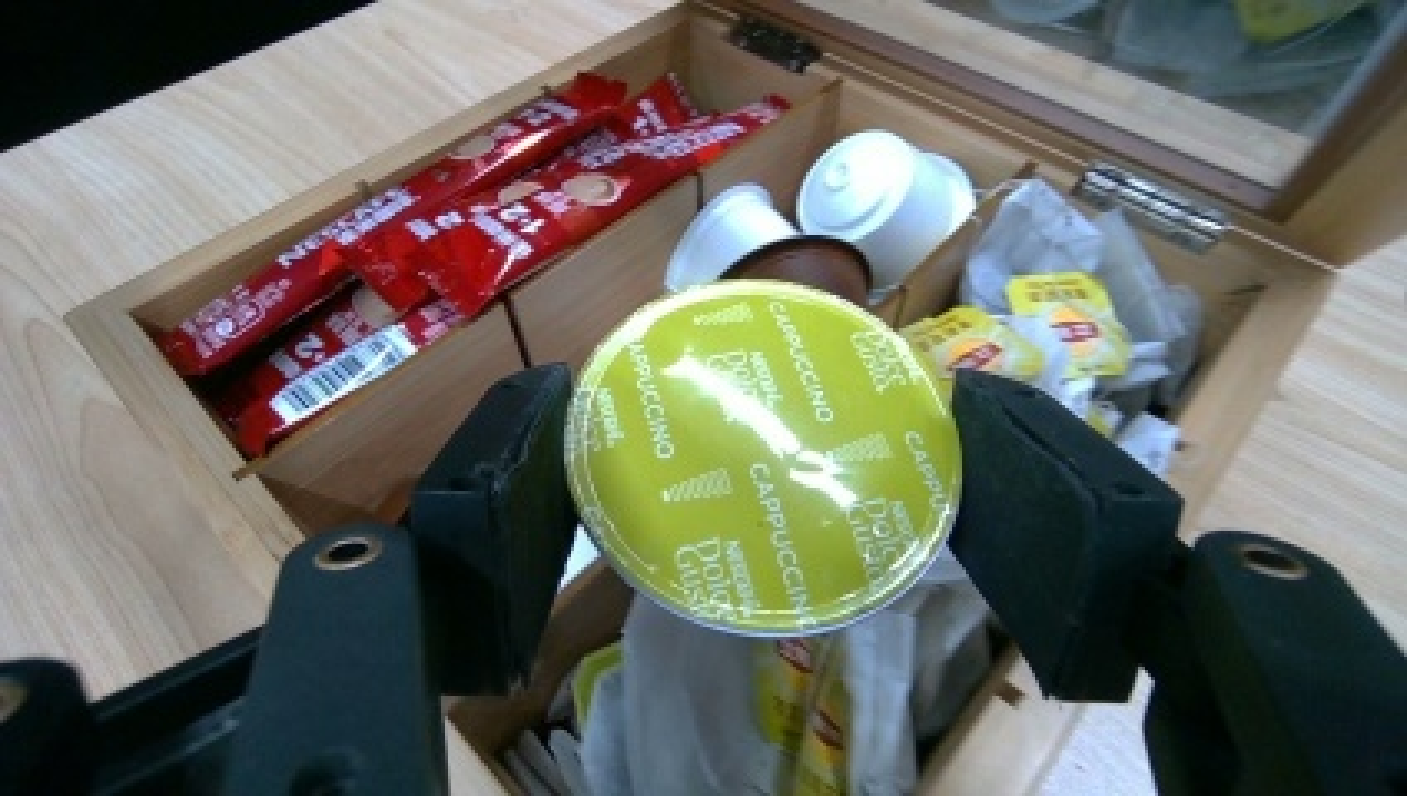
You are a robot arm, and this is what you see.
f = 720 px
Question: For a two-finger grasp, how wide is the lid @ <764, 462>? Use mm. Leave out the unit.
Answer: 46

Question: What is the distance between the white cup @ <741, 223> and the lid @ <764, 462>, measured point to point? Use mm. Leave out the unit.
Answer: 145

